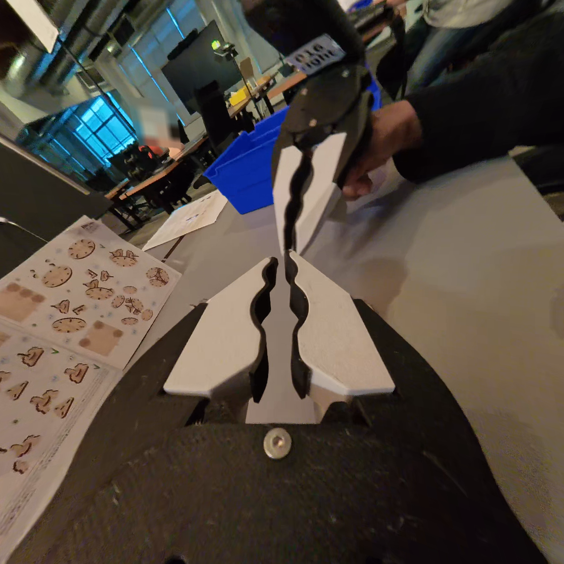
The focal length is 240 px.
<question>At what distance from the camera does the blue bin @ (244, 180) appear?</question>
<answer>~42.1 cm</answer>
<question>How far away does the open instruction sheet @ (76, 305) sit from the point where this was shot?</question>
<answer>~31.5 cm</answer>
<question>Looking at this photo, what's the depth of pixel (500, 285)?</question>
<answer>~17.0 cm</answer>
